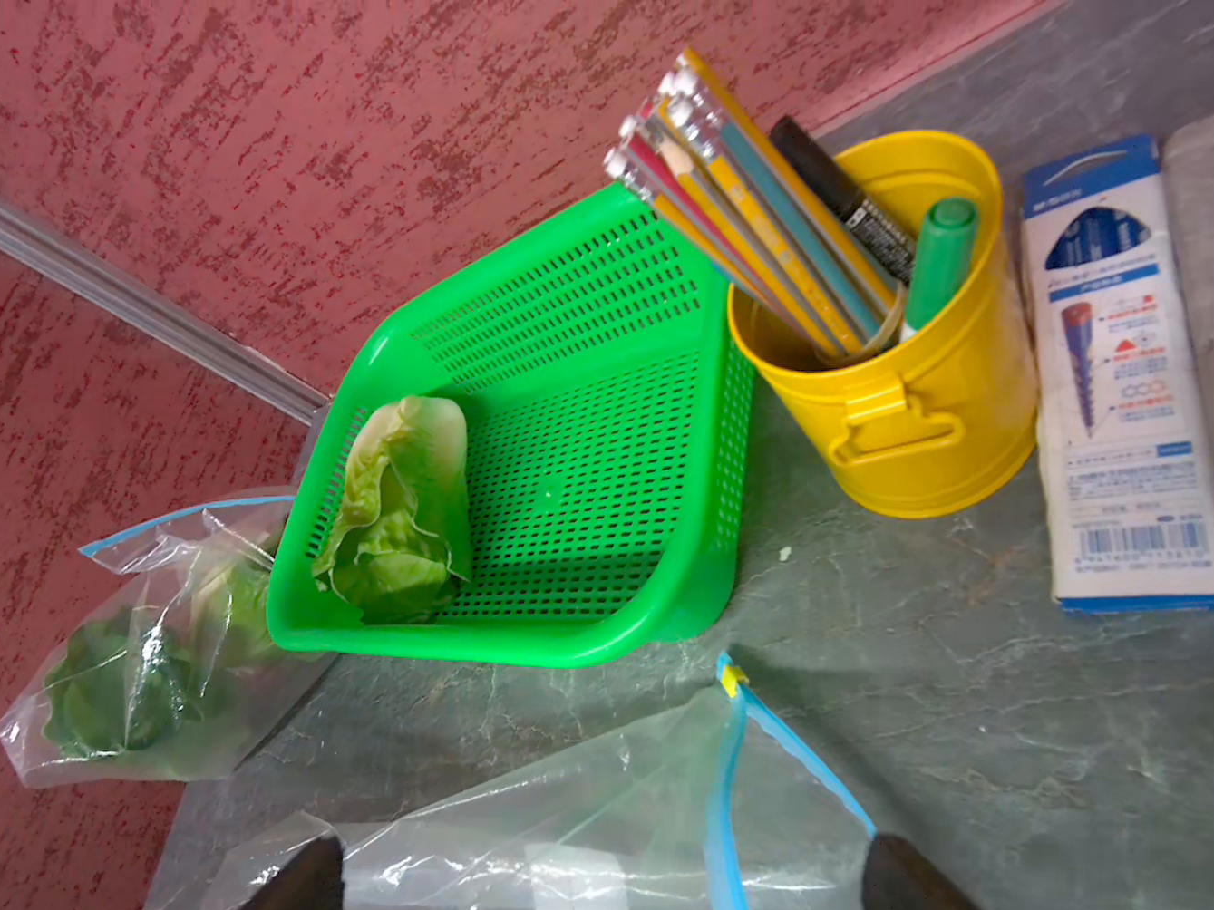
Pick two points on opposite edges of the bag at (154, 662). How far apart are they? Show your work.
Real size ≈ 18.3 cm
Opposite edges: (123, 531), (182, 781)
Apparent size = √((182 - 123)² + (781 - 531)²) = 257 px
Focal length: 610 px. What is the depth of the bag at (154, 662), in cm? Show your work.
Depth = focal length × real size / apparent size = 610 × 18.3 / 257 = 43.4 cm
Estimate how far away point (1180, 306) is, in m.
0.230
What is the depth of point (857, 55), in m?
0.396
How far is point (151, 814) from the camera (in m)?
0.667
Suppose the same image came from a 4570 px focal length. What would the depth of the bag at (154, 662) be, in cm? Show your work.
Depth = focal length × real size / apparent size = 4570 × 18.3 / 257 = 325.4 cm
